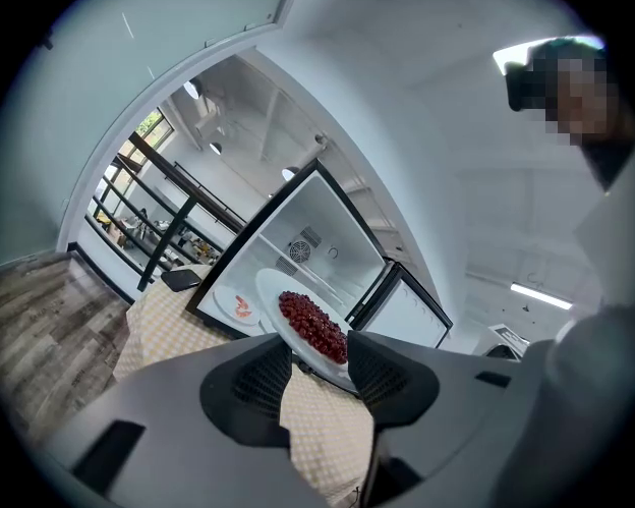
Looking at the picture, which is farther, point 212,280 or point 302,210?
point 302,210

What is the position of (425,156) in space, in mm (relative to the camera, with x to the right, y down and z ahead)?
(1437, -1299, 1587)

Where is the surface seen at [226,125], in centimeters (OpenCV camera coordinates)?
(-263.9, -373.8, 329.5)

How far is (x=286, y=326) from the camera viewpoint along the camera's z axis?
93 millimetres

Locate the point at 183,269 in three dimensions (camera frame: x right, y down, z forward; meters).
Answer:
(-0.460, 0.052, 0.428)

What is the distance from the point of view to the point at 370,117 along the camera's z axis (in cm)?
120.4

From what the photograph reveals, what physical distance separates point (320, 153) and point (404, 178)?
8.272 ft

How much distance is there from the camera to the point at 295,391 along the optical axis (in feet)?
1.07

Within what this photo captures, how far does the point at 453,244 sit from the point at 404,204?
5.686ft

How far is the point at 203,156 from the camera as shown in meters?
4.16

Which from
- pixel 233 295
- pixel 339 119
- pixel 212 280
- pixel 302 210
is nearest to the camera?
pixel 212 280

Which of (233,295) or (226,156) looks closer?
(233,295)

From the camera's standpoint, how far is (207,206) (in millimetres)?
870

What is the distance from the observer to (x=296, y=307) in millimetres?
111

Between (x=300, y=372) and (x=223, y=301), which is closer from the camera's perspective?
(x=223, y=301)

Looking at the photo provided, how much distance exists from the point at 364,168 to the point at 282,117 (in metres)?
3.00

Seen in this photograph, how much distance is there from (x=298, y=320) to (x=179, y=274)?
0.52 m

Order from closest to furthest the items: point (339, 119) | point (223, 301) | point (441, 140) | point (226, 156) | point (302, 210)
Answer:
1. point (223, 301)
2. point (302, 210)
3. point (339, 119)
4. point (441, 140)
5. point (226, 156)

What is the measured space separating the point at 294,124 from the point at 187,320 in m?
4.03

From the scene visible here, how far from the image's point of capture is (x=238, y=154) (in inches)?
169.10

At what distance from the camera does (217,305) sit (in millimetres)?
321

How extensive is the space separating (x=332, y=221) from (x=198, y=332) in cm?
48.1

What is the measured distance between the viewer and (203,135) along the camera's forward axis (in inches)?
124.15
